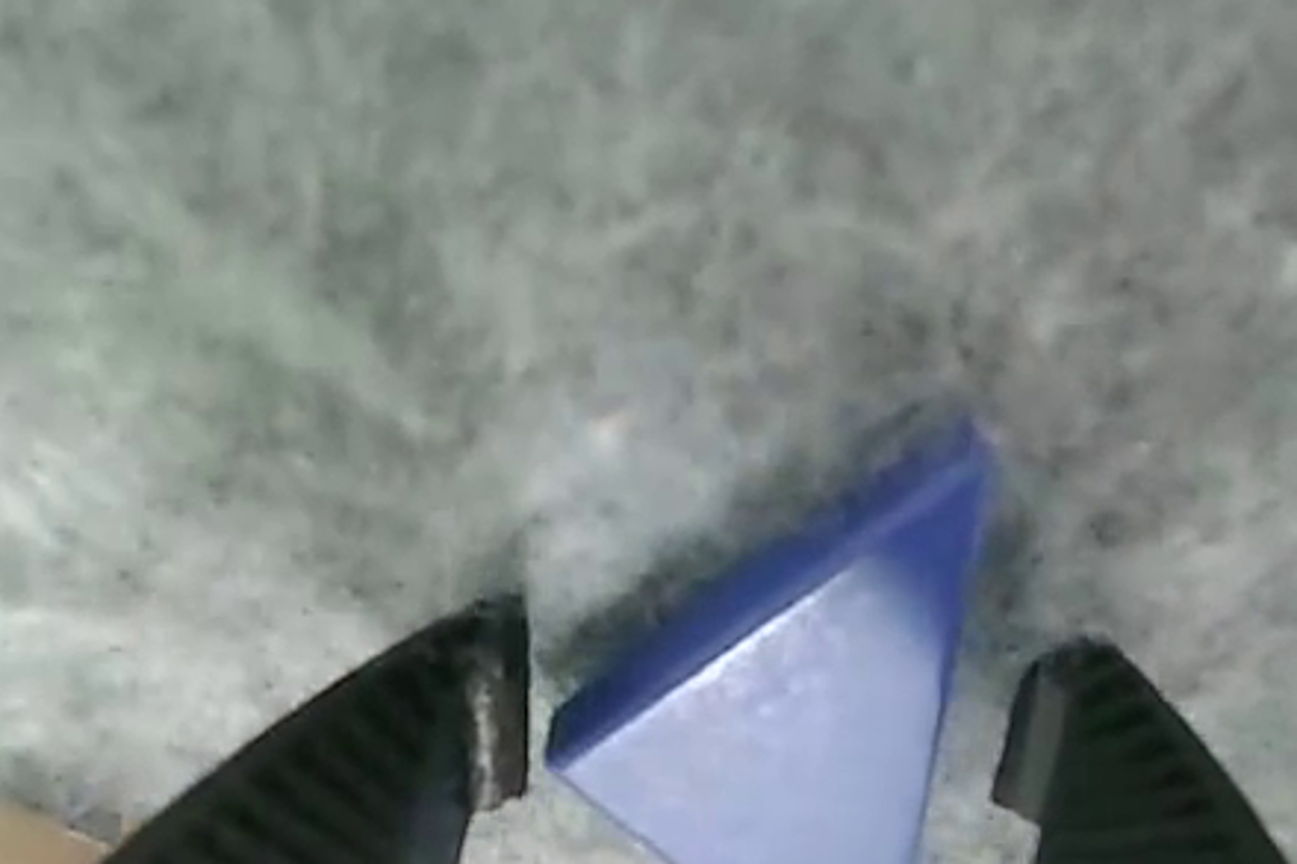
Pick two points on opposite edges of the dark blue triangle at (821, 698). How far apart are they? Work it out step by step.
True span ≈ 2.9 cm
Edges: (615, 658), (942, 722)
Apparent span = √((942 − 615)² + (722 − 658)²) = 333 px
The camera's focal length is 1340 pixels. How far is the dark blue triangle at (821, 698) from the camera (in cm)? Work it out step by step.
Distance from the camera = focal length × true span ÷ apparent span = 1340 × 2.9 ÷ 333 = 11.7 cm
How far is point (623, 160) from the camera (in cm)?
9.9
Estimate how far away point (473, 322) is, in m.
0.107
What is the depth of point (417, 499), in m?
0.116
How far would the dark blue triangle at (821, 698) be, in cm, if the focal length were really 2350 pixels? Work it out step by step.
Distance from the camera = focal length × true span ÷ apparent span = 2350 × 2.9 ÷ 333 = 20.5 cm
